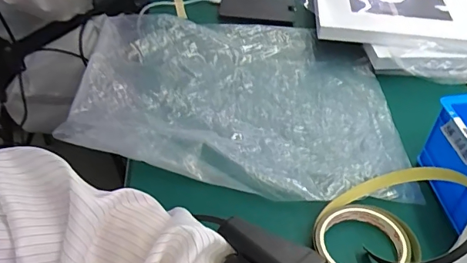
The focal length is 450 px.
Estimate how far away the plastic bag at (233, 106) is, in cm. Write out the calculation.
Edges: (80, 81), (411, 164)
Physical size ≈ 42.9 cm
Size in the image = √((411 - 80)² + (164 - 81)²) = 341 px
Distance from the camera = focal length × physical size / size in the image = 450 × 42.9 / 341 = 56.6 cm
